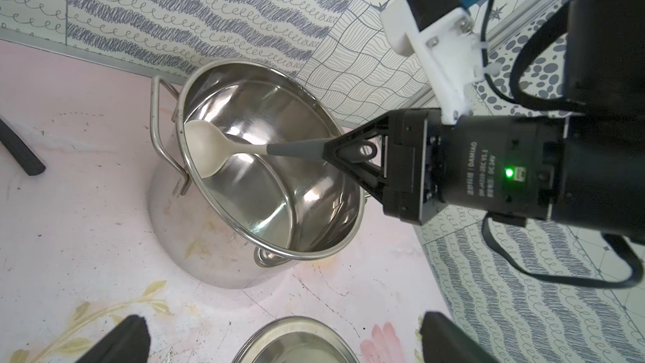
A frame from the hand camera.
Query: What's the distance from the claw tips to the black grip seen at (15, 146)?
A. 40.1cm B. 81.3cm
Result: A
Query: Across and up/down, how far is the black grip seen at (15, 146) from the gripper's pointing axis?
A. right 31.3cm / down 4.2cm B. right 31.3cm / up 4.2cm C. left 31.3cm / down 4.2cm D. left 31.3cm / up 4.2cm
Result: C
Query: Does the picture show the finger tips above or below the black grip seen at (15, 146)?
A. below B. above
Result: A
